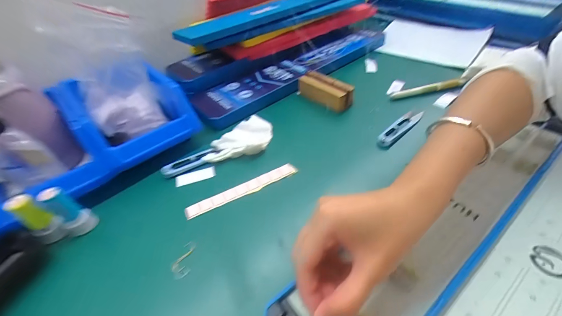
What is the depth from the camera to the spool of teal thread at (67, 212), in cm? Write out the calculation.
Opposite edges: (48, 188), (88, 232)
Actual span across the line of sight ≈ 6.3 cm
Span in pixels = sqrt((88 - 48)^2 + (232 - 188)^2) = 59 px
Focal length ≈ 260 px
Distance = focal length * actual span / span in pixels = 260 * 6.3 / 59 = 27.8 cm
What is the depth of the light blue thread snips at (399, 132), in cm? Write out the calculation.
Opposite edges: (380, 147), (422, 111)
Actual span across the line of sight ≈ 8.0 cm
Span in pixels = sqrt((422 - 380)^2 + (147 - 111)^2) = 55 px
Distance = focal length * actual span / span in pixels = 260 * 8.0 / 55 = 37.8 cm
